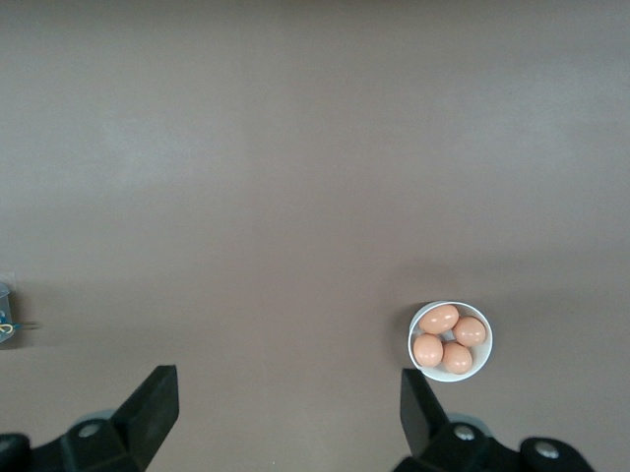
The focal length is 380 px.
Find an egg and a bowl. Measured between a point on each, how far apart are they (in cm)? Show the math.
Egg: pixel (438, 320), depth ~ 53.9 cm
Bowl: pixel (479, 351), depth ~ 54.9 cm
Offset across the image ~ 8.0 cm
Depth offset = 54.9 - 53.9 = 1.0 cm
Distance = sqrt(offset across the image**2 + depth offset**2) = sqrt(8.0**2 + 1.0**2) = 8.1 cm
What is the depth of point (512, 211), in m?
0.557
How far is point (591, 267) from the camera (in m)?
0.565
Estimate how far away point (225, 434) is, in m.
0.611
